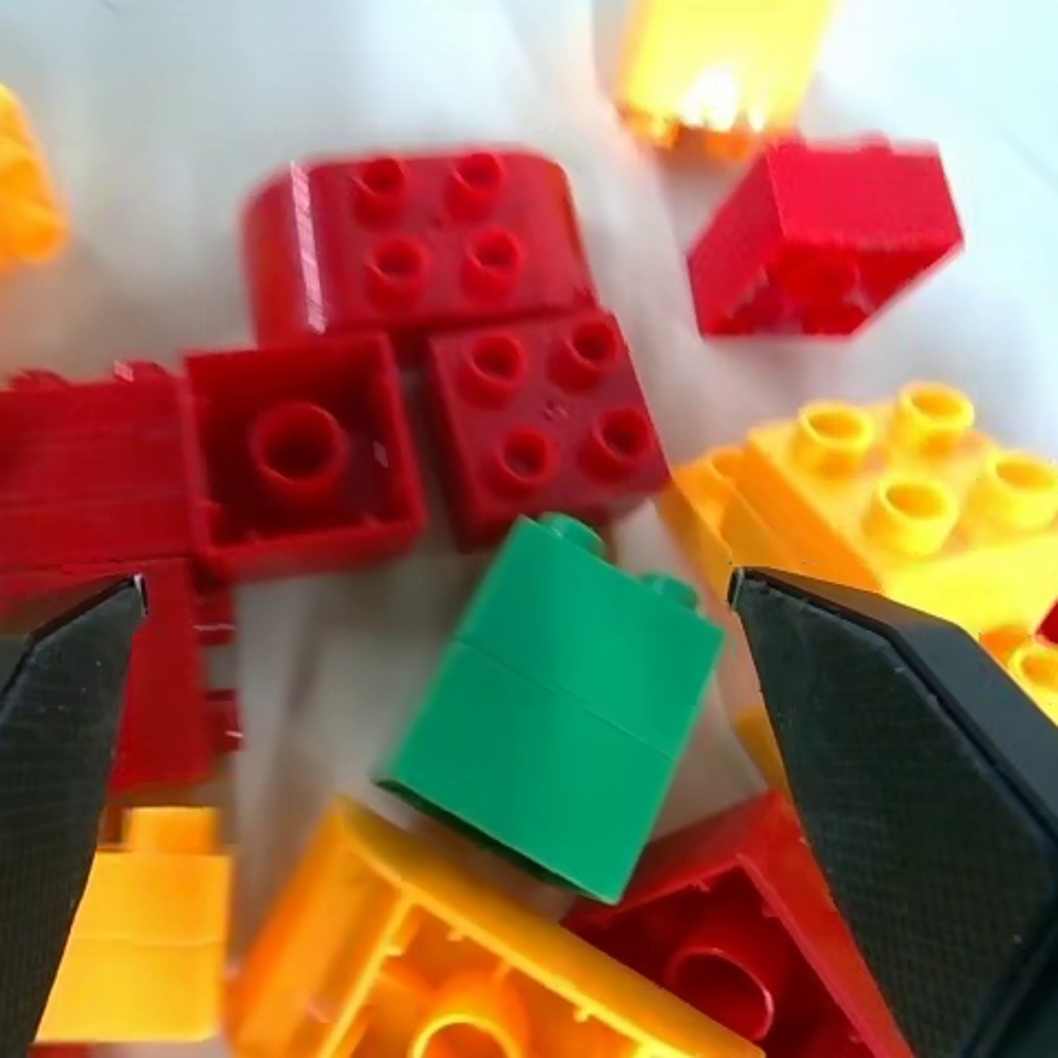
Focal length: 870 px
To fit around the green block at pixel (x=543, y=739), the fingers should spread 3.2 centimeters.
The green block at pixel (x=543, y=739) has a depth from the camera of 10.7 centimeters.
